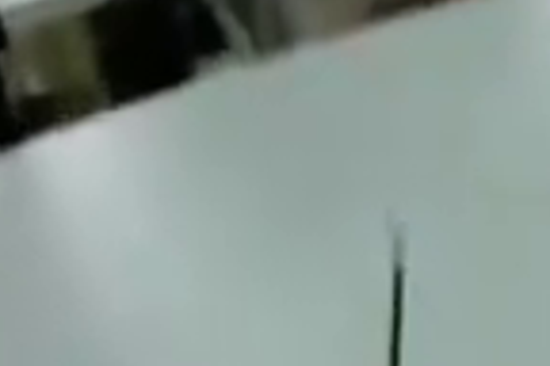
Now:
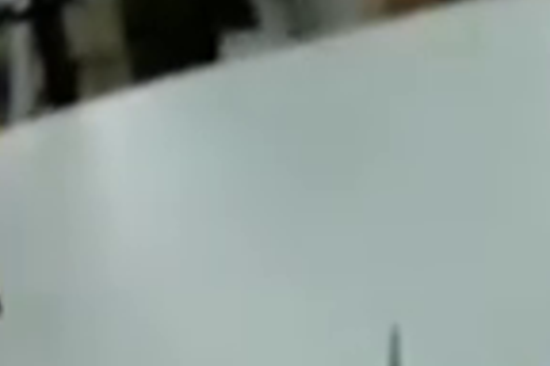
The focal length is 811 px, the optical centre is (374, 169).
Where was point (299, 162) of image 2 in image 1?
[212, 199]
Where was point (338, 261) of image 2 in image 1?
[231, 308]
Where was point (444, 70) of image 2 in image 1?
[376, 90]
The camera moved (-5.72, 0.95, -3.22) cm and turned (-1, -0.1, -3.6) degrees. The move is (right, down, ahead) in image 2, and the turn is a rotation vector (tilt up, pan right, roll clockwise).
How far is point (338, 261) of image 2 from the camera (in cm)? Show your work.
Match in image 1: (231, 308)
Lens distortion: small
Without the rotation = (231, 308) rotated by (1, 0.1, 3.6) degrees = (225, 284)
Shift in x = 225 − 338 = -113 px
Pixels from centre = 225 − 374 = -149 px
Depth = (focal length × move right − pixels from centre × move ahead) / shift = (811 × (-5.72) − (-149) × (-3.22)) / (-113) = (-4638.92 − 479.78) / (-113) = -5118.7 / (-113) = 45.3 cm
